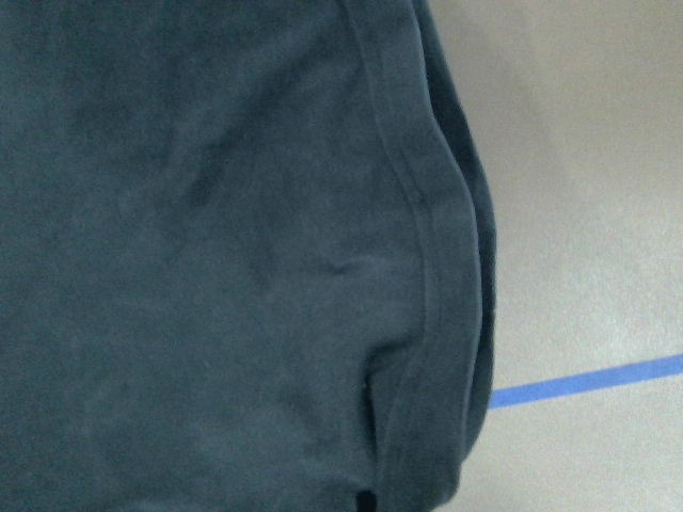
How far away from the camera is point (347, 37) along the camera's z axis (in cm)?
17.8

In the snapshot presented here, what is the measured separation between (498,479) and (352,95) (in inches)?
7.81

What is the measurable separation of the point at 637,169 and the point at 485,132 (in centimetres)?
6.0

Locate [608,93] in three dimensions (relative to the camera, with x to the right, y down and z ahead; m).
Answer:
(0.097, -0.059, 0.180)

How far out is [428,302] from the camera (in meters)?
0.180

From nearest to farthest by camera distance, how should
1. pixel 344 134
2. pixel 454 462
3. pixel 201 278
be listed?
pixel 454 462 < pixel 344 134 < pixel 201 278

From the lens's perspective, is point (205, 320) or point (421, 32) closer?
point (421, 32)

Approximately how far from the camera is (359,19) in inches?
6.94

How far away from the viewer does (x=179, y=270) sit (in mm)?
209

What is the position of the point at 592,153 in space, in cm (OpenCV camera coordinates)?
(9.5, -3.9, 18.8)

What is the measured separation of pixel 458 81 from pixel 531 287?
0.092 meters

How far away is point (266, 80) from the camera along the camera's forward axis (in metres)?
0.185

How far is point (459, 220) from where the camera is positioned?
0.178 m

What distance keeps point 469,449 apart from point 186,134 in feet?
0.538

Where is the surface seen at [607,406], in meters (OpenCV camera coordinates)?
(0.122, 0.070, 0.227)

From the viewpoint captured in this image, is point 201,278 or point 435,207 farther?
point 201,278

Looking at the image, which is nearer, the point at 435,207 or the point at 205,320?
the point at 435,207

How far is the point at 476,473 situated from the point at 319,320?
0.414 ft

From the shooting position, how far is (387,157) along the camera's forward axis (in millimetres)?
182

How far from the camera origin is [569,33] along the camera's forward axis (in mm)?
174

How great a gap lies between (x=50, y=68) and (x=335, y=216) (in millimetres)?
135

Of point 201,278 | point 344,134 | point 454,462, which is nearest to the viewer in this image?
point 454,462

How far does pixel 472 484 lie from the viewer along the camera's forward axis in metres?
0.251
